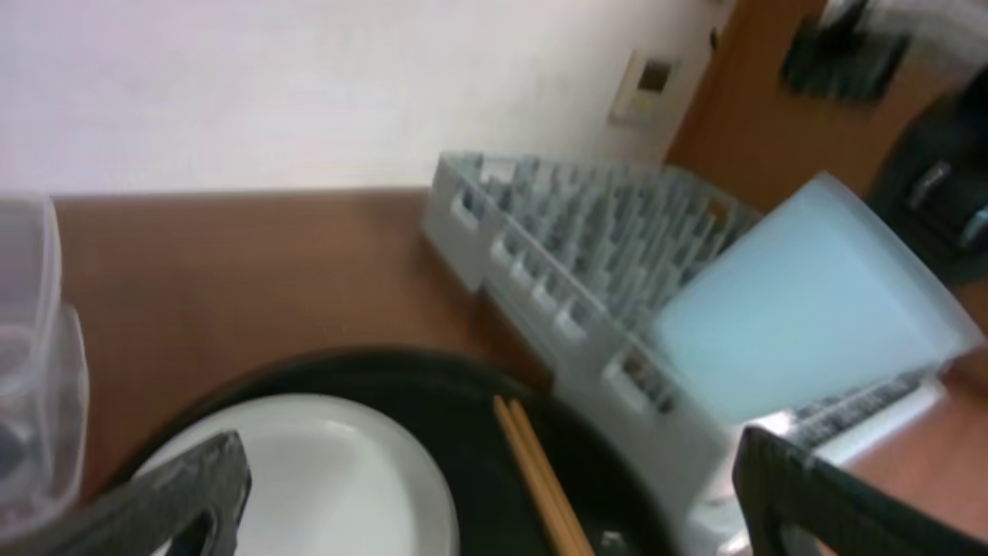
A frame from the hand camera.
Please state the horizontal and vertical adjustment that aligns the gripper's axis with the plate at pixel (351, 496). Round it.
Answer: 9 centimetres to the left, 20 centimetres down
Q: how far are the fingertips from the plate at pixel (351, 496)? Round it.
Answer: Approx. 27 centimetres
